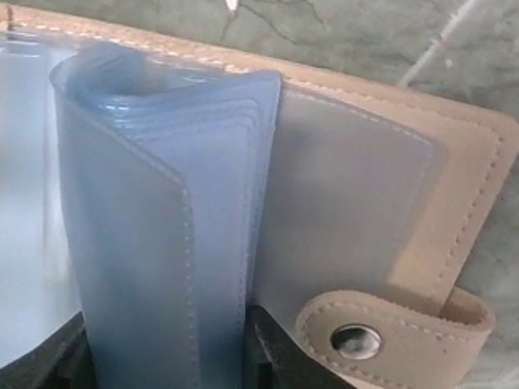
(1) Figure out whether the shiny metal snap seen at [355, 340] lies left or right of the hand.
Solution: Right for the shiny metal snap seen at [355, 340].
